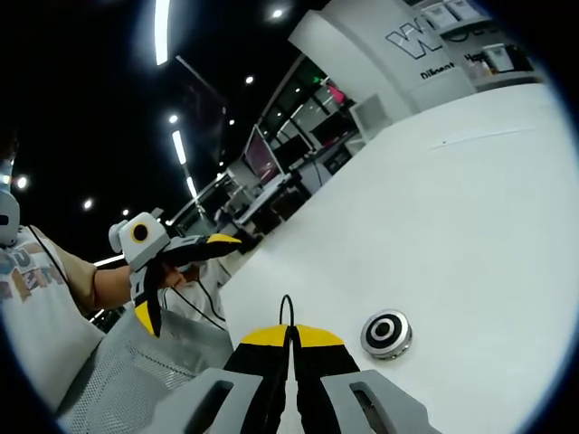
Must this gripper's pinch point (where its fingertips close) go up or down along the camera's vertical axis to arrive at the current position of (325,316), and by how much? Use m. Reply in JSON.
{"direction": "down", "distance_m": 0.040}

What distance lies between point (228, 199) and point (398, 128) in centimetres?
323.3

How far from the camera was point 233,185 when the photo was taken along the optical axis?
14.458 ft

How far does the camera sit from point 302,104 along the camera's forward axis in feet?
10.299

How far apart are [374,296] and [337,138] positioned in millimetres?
2301

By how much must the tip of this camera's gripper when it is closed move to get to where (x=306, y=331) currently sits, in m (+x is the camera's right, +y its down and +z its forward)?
(0.003, -0.010, -0.038)

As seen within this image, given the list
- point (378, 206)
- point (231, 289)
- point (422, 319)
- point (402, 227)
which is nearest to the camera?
point (422, 319)

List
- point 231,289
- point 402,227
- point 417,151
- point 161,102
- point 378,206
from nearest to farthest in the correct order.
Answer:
point 402,227, point 378,206, point 417,151, point 231,289, point 161,102

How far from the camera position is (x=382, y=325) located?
5.00 inches

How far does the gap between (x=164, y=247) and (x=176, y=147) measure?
3002mm

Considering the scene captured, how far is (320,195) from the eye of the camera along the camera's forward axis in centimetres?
63.4

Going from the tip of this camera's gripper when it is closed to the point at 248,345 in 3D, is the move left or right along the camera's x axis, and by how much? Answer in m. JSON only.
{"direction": "left", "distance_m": 0.023}

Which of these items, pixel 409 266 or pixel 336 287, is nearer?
pixel 409 266

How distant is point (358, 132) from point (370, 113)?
17.97 inches

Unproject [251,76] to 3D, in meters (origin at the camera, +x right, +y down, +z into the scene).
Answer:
(-0.687, -2.567, 2.386)

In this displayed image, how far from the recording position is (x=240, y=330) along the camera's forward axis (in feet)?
0.958

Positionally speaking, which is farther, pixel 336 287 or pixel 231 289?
pixel 231 289

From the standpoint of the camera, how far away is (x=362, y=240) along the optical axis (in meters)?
0.278

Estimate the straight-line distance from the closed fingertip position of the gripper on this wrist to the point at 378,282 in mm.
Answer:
114

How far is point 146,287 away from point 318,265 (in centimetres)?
25.9

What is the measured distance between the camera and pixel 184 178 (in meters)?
3.702

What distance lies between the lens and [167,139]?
7.600 ft

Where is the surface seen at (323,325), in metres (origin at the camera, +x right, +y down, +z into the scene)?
(0.035, 0.109, 0.194)

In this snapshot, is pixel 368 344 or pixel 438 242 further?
pixel 438 242

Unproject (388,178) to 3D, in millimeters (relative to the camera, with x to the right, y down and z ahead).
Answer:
(216, -114, 379)

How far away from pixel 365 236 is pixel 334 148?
1893 millimetres

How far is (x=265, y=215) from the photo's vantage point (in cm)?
321.5
